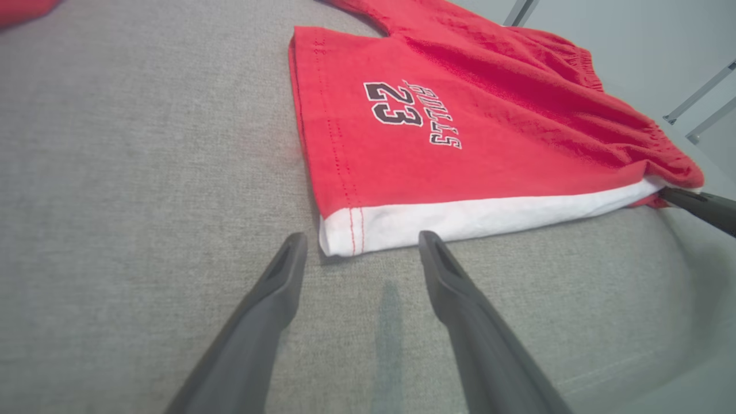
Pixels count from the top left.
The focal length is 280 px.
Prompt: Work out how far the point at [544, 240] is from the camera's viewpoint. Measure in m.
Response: 0.17 meters

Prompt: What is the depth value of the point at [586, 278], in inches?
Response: 7 inches

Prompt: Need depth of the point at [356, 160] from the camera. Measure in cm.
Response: 14 centimeters

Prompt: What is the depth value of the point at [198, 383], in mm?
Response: 54 millimeters

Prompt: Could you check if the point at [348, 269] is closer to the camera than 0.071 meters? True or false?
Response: false

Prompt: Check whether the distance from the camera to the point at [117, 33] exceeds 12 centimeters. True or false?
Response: true

